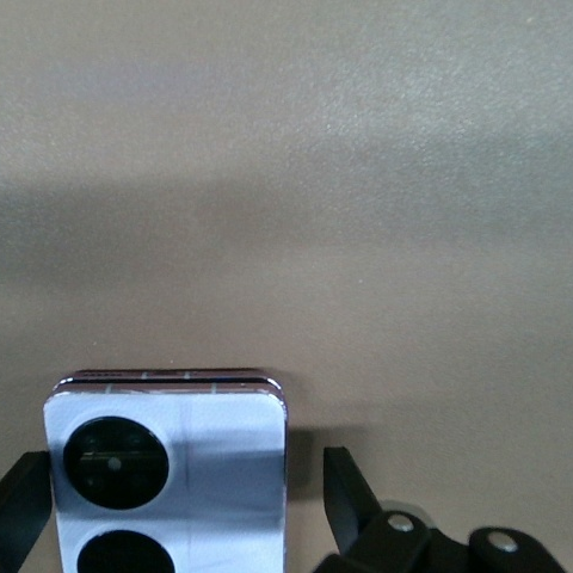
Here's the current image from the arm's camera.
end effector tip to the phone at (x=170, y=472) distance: 3 cm
